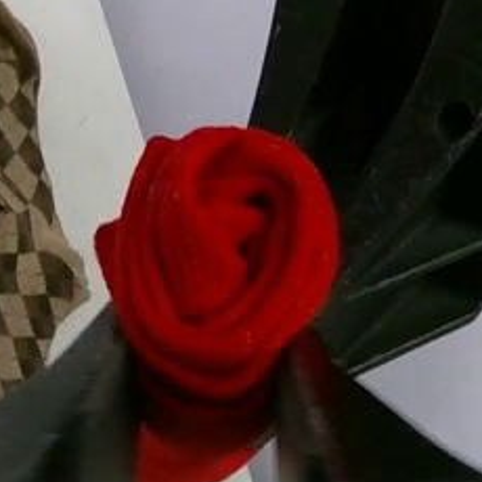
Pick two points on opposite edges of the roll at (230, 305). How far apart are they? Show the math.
True size ≈ 3.1 cm
Opposite edges: (120, 324), (331, 288)
Size in pixels = √((331 − 120)² + (324 − 288)²) = 214 px
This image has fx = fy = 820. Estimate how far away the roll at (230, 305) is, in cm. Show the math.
Distance from the camera = focal length × true size / size in pixels = 820 × 3.1 / 214 = 11.9 cm
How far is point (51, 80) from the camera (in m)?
0.599
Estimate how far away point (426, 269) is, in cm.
19.2
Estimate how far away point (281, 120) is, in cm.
18.1
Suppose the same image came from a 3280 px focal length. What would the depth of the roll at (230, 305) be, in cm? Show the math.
Distance from the camera = focal length × true size / size in pixels = 3280 × 3.1 / 214 = 47.5 cm
